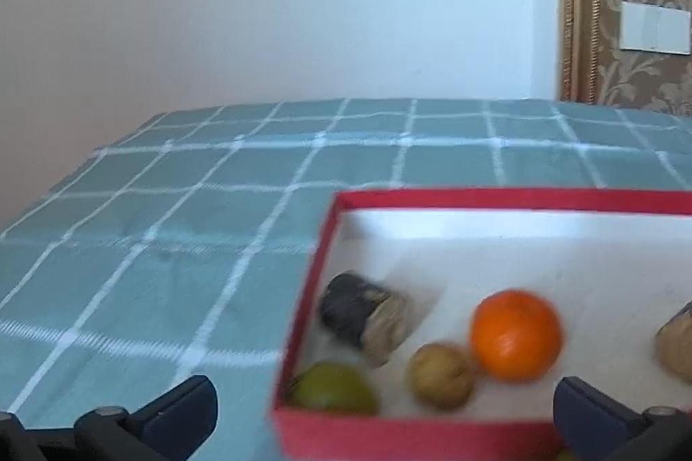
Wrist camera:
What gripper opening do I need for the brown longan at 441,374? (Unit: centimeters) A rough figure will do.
It's about 3 centimeters across.
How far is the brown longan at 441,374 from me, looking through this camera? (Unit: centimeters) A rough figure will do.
I'd say 20 centimeters.
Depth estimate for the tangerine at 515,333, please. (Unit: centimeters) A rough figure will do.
It's about 21 centimeters away.
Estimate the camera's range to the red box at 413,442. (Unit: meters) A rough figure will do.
The camera is 0.18 meters from the red box at 413,442.
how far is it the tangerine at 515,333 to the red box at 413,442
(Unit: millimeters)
Around 63 millimeters.
